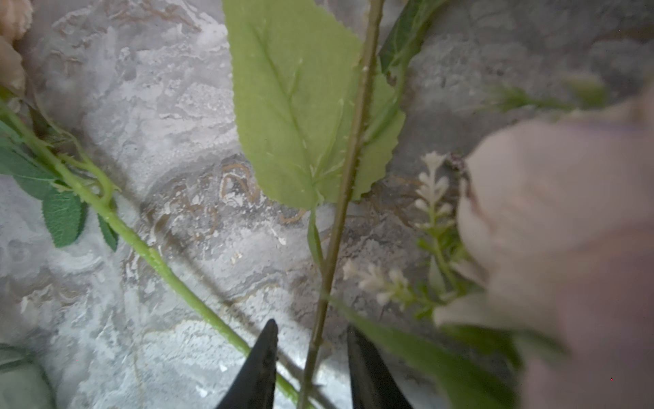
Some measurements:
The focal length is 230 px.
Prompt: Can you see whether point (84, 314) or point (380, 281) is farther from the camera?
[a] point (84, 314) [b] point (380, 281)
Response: a

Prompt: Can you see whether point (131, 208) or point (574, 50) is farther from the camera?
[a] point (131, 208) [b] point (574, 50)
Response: a

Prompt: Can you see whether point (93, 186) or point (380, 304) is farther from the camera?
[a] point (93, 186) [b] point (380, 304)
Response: a

